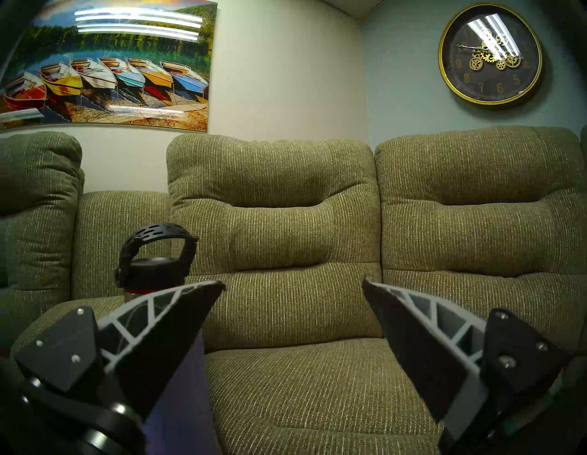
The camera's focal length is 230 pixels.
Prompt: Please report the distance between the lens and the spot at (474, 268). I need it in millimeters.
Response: 538 millimeters

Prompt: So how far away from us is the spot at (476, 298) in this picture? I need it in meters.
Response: 0.487 meters

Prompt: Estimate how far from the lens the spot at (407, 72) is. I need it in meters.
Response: 1.286 meters

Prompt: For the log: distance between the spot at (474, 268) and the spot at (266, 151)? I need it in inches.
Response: 27.6 inches

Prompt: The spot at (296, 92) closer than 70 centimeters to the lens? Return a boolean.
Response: false

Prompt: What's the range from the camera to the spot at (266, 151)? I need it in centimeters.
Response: 72.0 centimeters

